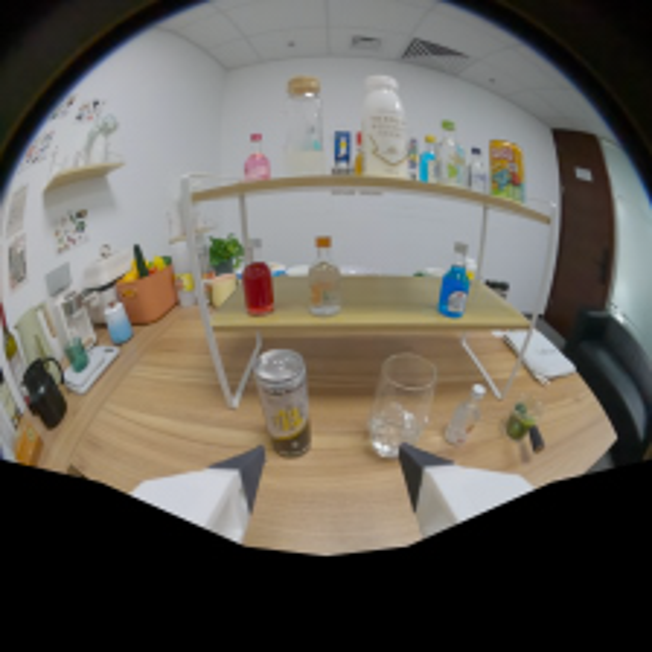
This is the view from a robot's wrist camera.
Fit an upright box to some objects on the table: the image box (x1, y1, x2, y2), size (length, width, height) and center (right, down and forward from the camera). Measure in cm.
clear plastic can: [253, 349, 311, 457]; [5.2, 4.4, 14.6]; [-4.5, 10.5, 28.4] cm
clear drinking glass: [367, 352, 437, 457]; [6.6, 6.4, 13.3]; [8.8, 10.9, 28.8] cm

